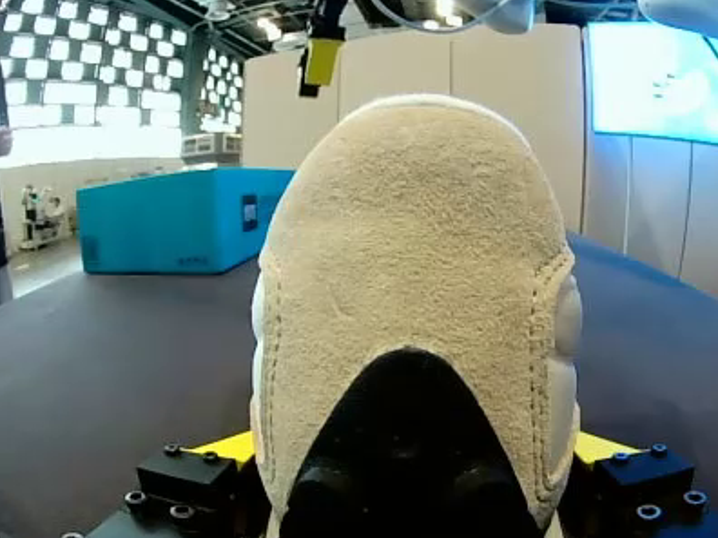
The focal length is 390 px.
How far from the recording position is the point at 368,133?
8.6 cm

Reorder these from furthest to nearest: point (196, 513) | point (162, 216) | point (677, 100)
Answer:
1. point (677, 100)
2. point (162, 216)
3. point (196, 513)

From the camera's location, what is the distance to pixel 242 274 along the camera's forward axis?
1.624ft

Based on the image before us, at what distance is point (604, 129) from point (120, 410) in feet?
7.055

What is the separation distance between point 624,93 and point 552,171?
65.5 centimetres

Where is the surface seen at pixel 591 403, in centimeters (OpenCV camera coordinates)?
(12.8, 7.5, 17.5)

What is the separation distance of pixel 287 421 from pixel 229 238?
1.551 feet

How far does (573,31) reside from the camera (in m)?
1.680

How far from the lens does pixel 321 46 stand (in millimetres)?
264

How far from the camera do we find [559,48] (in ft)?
5.757

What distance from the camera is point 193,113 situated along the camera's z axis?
642.2 centimetres

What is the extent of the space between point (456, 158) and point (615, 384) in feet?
0.641

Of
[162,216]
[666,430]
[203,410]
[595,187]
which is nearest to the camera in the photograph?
[666,430]

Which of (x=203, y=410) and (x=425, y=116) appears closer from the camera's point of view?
(x=425, y=116)

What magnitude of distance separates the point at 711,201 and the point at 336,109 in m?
2.645

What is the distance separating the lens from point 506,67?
192.7 cm

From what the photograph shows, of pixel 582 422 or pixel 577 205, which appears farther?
pixel 577 205

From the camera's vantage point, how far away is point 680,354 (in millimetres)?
209

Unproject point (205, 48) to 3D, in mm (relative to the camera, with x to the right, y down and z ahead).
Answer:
(-3217, -4368, 6318)

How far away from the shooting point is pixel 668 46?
119.7 cm

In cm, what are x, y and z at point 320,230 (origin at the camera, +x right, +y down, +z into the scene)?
(-0.9, -0.9, 8.7)

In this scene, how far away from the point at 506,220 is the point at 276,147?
2.809m

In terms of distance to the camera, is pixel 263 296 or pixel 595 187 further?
pixel 595 187
